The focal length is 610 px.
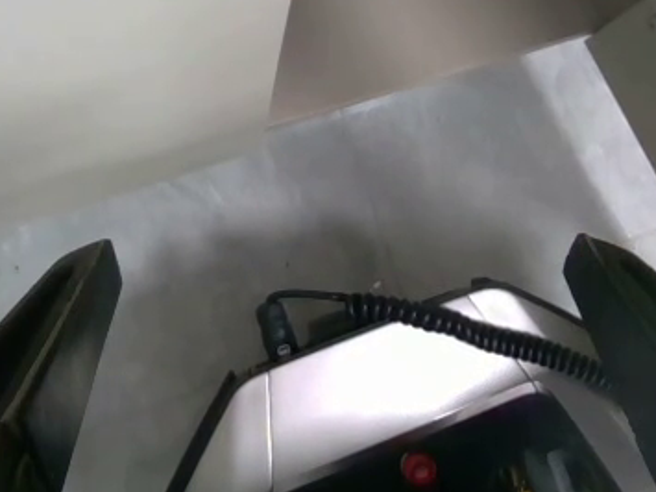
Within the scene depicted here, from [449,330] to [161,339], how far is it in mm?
343

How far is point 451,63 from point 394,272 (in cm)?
24.8

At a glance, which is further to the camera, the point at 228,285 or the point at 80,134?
the point at 228,285

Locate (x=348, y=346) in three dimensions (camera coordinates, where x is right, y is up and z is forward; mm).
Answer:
(15, -81, 476)

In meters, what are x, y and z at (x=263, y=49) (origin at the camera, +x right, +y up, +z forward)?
(-0.036, 0.107, 0.335)

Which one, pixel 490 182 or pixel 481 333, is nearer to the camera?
pixel 481 333

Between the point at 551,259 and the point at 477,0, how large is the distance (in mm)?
334

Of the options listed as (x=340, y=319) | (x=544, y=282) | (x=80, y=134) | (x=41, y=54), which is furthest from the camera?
(x=544, y=282)

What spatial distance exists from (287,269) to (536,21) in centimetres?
36.7

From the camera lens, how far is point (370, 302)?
0.484 meters

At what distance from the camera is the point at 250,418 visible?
46.4cm

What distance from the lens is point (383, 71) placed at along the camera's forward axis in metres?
0.578

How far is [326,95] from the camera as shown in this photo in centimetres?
56.7

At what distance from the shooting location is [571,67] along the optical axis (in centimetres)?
80.4

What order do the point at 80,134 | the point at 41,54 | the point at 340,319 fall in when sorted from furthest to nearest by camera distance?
1. the point at 340,319
2. the point at 80,134
3. the point at 41,54

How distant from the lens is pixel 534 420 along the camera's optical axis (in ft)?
1.634

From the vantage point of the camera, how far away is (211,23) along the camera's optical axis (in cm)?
28.3

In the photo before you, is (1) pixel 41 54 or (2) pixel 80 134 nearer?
(1) pixel 41 54

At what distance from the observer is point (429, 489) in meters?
0.475

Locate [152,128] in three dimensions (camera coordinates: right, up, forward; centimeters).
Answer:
(-11.8, 7.8, 40.3)

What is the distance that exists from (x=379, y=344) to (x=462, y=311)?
0.244 feet

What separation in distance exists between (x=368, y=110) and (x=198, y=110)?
15.12 inches

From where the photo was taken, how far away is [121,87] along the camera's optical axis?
318 mm
